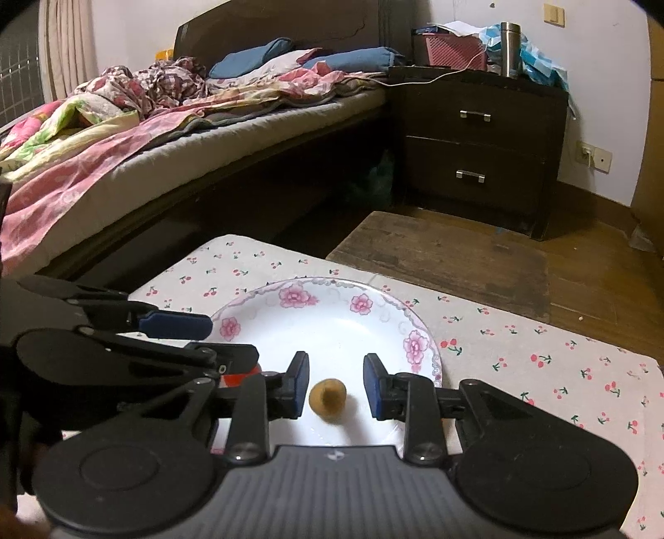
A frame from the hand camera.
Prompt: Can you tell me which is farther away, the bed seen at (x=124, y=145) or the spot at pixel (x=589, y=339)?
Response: bed seen at (x=124, y=145)

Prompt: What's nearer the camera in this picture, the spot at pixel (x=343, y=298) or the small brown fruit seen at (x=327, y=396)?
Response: small brown fruit seen at (x=327, y=396)

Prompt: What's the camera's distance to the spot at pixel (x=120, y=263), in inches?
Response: 12.3

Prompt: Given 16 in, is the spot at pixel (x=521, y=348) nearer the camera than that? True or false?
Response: True

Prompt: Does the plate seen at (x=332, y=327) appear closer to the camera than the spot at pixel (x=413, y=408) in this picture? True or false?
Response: False

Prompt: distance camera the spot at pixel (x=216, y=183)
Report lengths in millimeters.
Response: 425

